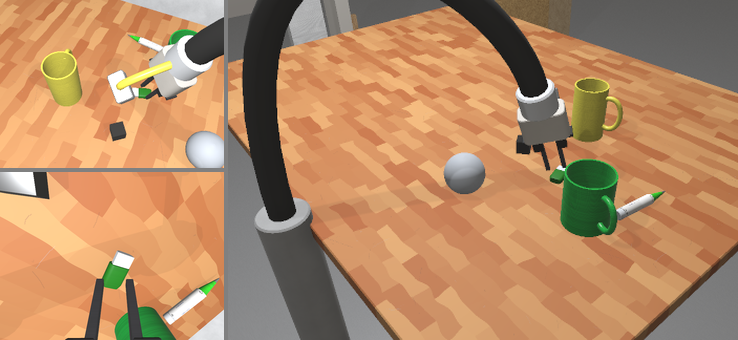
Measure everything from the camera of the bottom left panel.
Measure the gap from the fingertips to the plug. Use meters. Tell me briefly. The Euclidean distance from the gripper fingertips to the plug is 0.014 m.
